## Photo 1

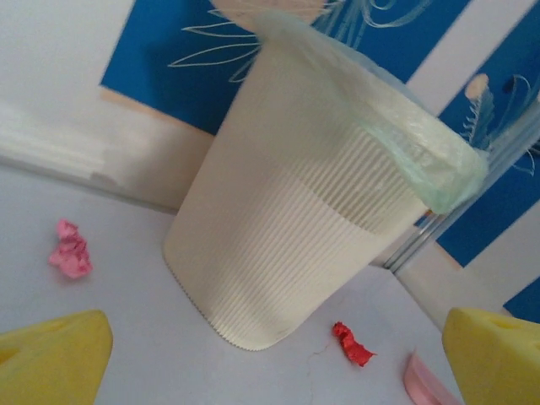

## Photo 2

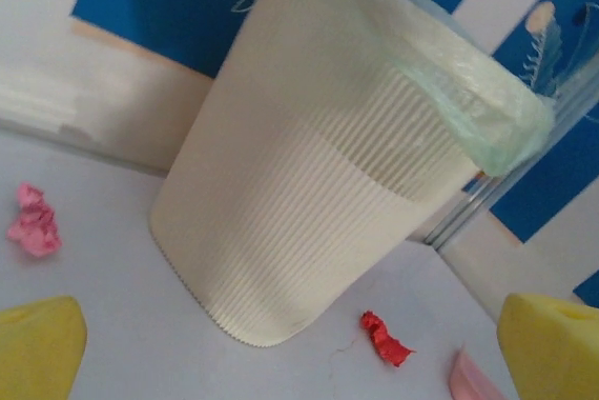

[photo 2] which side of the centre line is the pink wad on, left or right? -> Left.
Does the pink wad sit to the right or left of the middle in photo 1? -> Left.
